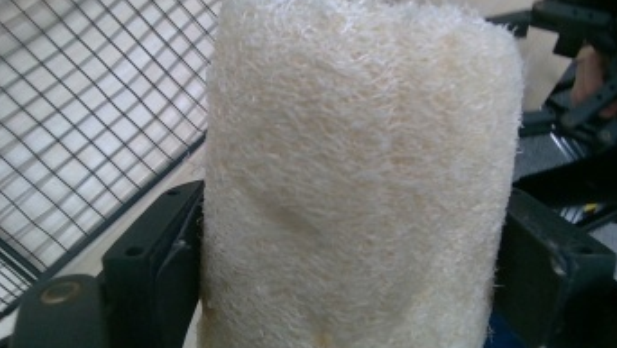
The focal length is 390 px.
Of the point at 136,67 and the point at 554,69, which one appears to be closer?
the point at 136,67

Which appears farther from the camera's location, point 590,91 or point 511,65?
point 590,91

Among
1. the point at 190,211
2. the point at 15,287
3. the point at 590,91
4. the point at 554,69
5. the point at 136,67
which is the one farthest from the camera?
the point at 554,69

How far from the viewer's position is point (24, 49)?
0.721 feet

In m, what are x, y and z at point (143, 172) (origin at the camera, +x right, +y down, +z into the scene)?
(-0.103, -0.001, 0.242)

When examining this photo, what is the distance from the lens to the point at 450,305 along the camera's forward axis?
0.233 ft

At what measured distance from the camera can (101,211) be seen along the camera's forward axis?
23.0cm

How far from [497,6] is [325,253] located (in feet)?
1.348

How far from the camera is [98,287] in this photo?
6.3 centimetres

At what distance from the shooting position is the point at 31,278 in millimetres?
208

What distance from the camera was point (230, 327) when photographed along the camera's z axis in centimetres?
7.4

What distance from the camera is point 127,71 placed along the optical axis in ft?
0.795

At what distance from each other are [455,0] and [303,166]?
0.367 meters

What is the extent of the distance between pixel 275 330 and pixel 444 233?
35mm

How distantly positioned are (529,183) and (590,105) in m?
0.337

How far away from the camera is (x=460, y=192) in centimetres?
6.6

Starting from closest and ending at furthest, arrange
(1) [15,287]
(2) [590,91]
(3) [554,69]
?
(1) [15,287], (2) [590,91], (3) [554,69]

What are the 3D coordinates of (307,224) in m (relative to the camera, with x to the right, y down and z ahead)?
(0.000, 0.008, 0.065)

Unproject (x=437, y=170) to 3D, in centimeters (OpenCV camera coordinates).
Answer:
(2.1, -0.1, 6.3)

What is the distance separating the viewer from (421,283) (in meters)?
0.068

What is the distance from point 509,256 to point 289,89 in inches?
2.21

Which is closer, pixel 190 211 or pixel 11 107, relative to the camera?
pixel 190 211

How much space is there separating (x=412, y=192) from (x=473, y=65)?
2.2cm
